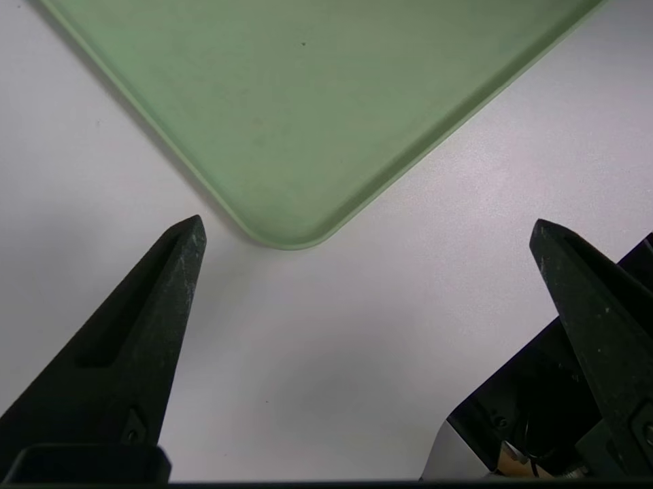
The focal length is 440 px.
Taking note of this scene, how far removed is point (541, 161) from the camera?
0.875ft

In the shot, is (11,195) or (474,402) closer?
(11,195)

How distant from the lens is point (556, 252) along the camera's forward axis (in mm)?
107

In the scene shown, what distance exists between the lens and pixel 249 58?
233 millimetres

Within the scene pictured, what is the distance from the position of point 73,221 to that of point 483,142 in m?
0.233

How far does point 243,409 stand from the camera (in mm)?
257

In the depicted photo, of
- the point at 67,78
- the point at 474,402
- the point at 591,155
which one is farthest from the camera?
the point at 474,402

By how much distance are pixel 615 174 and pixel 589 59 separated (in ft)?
0.243

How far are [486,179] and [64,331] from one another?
0.254 meters

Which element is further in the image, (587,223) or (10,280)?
(587,223)

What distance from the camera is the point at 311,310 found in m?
0.256

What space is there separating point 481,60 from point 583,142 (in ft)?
0.280

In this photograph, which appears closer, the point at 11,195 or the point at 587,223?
the point at 11,195

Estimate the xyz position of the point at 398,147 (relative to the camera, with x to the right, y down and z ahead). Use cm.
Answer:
(4.1, -5.6, 25.1)

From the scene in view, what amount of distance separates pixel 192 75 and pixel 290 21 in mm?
60

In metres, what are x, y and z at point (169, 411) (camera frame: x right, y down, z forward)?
(-0.089, 0.096, 0.250)

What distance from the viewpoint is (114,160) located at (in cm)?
23.1

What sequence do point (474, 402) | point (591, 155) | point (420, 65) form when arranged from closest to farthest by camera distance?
1. point (420, 65)
2. point (591, 155)
3. point (474, 402)

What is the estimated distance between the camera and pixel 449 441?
0.384m

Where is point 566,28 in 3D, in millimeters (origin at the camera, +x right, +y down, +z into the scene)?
(144, -130, 258)

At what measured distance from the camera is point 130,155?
0.761 ft

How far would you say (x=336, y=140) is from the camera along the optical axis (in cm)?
24.5

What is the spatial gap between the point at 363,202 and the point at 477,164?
7.6 cm
